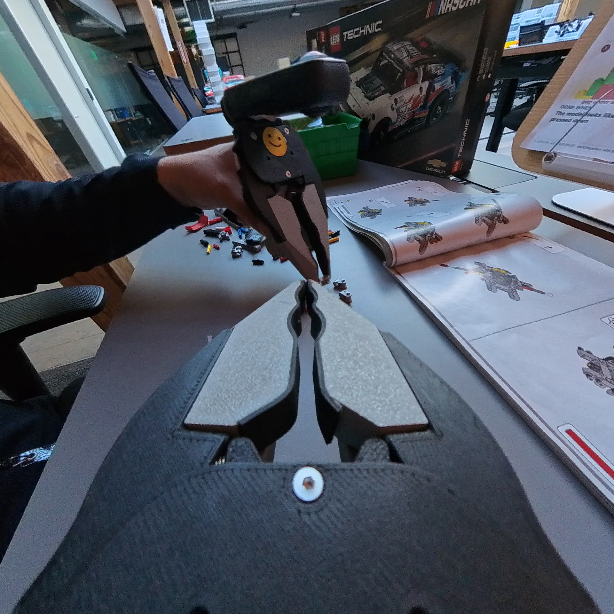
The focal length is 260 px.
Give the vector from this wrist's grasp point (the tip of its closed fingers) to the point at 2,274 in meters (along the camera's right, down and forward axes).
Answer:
(-0.334, -0.021, 0.130)

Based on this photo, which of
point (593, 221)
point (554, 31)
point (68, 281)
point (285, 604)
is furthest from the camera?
point (554, 31)

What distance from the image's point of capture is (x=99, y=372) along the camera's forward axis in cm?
24.7

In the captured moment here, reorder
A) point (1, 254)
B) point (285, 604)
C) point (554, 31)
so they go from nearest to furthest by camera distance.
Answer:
point (285, 604) < point (1, 254) < point (554, 31)

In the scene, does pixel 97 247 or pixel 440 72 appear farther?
pixel 440 72

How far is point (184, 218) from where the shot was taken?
306 millimetres

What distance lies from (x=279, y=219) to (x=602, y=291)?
30.6 cm

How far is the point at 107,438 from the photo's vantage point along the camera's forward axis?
19.6 cm

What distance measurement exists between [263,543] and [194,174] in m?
0.294

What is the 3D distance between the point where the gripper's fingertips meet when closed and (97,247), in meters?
0.287

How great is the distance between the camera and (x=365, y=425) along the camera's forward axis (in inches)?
2.56

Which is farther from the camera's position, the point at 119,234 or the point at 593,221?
the point at 593,221

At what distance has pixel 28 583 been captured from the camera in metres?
0.141

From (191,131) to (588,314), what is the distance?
1.161 m

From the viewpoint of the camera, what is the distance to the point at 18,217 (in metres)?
0.267

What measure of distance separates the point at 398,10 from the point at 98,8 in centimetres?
738.9

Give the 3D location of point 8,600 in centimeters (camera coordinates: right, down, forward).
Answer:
(-15.8, 15.5, 13.7)

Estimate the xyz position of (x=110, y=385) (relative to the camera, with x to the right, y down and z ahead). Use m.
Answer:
(-0.178, 0.072, 0.234)

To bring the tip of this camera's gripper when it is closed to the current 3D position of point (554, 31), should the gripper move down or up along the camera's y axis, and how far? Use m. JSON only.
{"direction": "up", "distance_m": 2.819}

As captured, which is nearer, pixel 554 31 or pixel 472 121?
pixel 472 121

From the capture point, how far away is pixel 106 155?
3993 millimetres

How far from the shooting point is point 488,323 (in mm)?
225

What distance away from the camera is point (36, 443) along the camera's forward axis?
254 millimetres

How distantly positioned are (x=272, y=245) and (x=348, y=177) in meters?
0.391

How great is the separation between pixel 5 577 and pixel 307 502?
0.737 ft

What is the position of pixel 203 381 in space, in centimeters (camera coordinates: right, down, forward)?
(-3.0, 2.2, 7.5)

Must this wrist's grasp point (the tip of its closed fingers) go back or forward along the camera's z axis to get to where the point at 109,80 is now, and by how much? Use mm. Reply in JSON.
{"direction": "forward", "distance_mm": 4661}
